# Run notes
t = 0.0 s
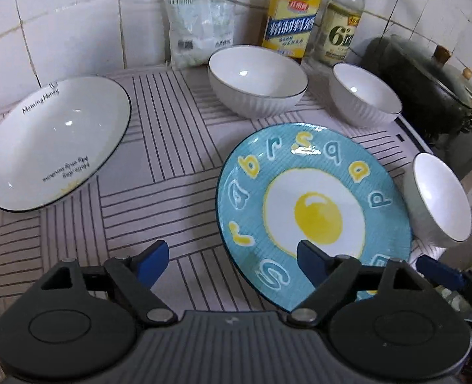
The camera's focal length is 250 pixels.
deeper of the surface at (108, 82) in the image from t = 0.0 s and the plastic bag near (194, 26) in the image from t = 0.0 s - the plastic bag near (194, 26) in the image from t = 0.0 s
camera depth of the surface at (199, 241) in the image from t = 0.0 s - 20.0 centimeters
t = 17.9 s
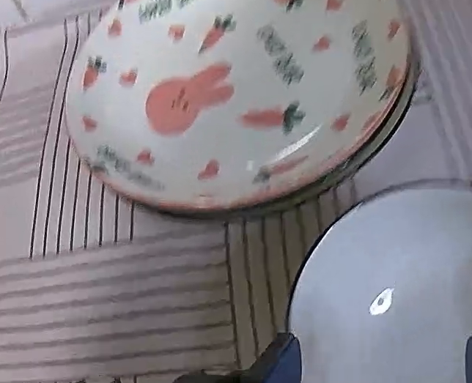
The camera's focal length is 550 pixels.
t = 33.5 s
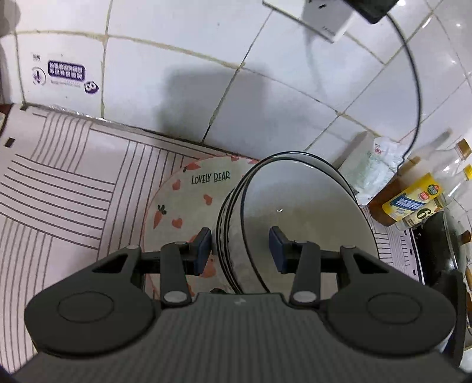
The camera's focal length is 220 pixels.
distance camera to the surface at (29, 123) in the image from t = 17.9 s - 37.8 centimeters
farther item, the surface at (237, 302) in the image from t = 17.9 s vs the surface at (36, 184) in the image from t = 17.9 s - the surface at (36, 184) in the image from t = 17.9 s
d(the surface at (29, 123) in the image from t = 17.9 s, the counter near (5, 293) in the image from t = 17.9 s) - 12.7 centimeters
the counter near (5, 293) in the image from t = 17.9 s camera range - 31.3 centimeters
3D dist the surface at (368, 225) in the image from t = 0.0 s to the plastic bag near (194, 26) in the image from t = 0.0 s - 32.1 centimeters
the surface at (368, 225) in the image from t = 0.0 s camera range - 22.9 centimeters
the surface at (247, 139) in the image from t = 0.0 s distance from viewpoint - 22.4 centimeters
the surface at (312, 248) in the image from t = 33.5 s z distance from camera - 9.0 centimeters
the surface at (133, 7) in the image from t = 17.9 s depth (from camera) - 34.3 centimeters
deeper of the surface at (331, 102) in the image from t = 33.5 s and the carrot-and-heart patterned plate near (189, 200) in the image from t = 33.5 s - the surface at (331, 102) in the image from t = 33.5 s
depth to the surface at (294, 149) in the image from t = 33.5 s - 32.3 centimeters
